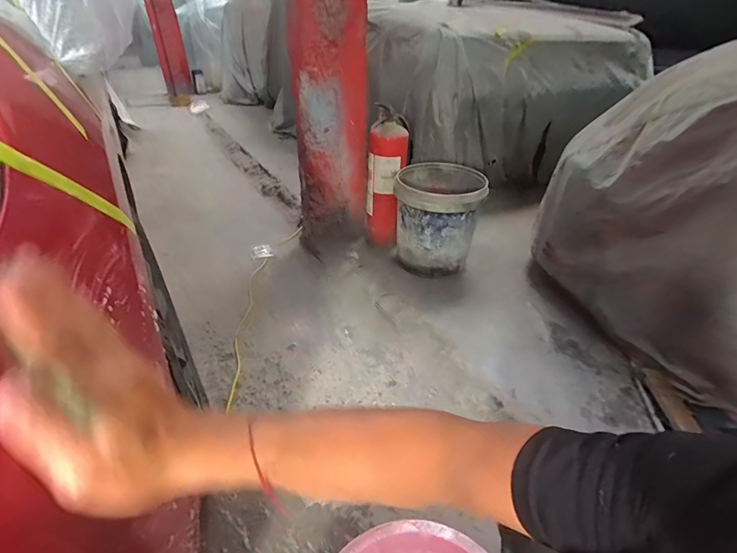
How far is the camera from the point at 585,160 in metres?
1.053

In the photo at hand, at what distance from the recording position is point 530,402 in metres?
0.907

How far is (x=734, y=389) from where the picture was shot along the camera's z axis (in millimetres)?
792

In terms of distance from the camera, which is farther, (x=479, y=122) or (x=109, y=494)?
(x=479, y=122)

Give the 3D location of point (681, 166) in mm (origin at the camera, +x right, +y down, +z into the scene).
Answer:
(662, -234, 792)

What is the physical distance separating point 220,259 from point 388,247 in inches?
28.15

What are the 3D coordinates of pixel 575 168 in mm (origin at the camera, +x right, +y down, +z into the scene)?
(593, -310, 1073)

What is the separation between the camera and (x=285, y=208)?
2017 millimetres

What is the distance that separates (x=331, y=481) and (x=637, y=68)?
255.3 cm

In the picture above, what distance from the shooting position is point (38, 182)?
0.911ft

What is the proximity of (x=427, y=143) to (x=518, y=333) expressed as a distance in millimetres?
1106

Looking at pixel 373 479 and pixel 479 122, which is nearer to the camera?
pixel 373 479

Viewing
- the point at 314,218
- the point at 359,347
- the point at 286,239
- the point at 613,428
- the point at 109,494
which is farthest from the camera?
the point at 286,239

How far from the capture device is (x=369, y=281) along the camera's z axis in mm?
1347

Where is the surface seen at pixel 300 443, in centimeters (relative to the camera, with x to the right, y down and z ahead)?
(-5.3, 13.2, 29.5)

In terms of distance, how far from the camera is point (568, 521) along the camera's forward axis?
24.1cm

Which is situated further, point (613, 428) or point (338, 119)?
point (338, 119)

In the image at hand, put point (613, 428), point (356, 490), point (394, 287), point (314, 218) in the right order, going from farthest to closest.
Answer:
point (314, 218), point (394, 287), point (613, 428), point (356, 490)

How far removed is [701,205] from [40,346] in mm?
1019

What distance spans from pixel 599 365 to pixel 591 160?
560mm

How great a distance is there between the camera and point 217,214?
1960 millimetres

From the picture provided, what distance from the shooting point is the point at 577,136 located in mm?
1115

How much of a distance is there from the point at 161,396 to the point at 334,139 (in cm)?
123.3
